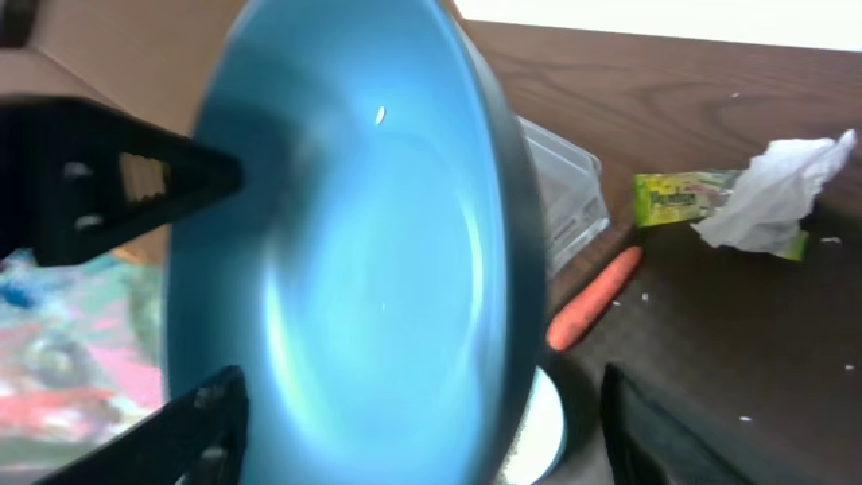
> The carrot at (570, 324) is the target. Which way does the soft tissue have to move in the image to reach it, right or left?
left
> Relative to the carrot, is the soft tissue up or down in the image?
up
